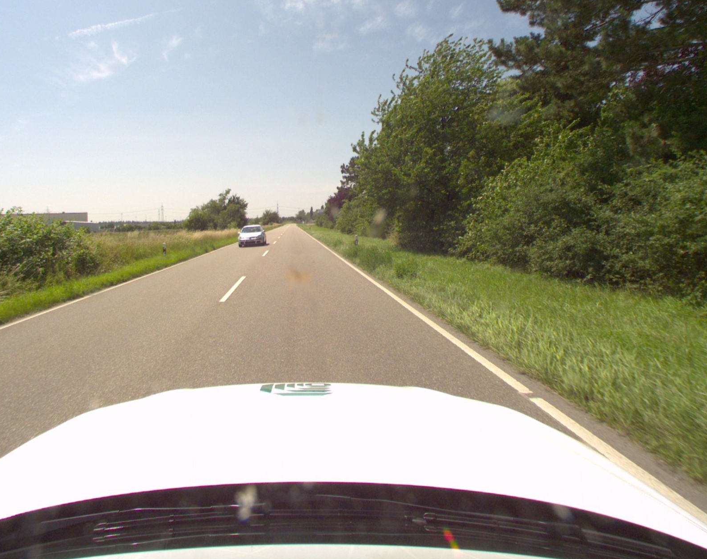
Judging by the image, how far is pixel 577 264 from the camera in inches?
435

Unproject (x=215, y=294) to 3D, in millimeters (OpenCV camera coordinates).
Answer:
(-3014, 335, 9146)

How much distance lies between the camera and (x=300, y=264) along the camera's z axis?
15.7 meters

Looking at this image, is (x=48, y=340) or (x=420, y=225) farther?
(x=420, y=225)

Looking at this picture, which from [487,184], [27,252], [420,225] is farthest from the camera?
[420,225]

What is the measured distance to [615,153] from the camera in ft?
41.1

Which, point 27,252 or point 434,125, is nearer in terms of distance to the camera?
point 27,252

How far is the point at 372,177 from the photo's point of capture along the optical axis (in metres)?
24.5

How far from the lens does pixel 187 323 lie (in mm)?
6608

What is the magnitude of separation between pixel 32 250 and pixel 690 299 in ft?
50.6

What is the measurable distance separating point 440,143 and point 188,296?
16998 millimetres

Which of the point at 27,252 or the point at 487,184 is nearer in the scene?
the point at 27,252

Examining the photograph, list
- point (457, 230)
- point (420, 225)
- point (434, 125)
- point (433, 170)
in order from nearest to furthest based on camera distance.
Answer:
point (457, 230)
point (433, 170)
point (434, 125)
point (420, 225)

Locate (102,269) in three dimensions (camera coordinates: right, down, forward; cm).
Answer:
(-917, -27, 1470)

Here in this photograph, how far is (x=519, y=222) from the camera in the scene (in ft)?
44.6

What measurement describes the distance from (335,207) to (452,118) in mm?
46709

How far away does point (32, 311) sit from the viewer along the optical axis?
7.89m

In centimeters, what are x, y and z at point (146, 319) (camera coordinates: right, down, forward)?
(-347, 67, 695)

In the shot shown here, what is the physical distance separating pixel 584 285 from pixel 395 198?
530 inches

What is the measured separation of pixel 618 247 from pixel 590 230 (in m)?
0.61

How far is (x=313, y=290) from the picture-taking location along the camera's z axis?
9.84 m

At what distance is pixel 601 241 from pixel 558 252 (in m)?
1.28

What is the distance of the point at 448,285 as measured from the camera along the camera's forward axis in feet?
31.0
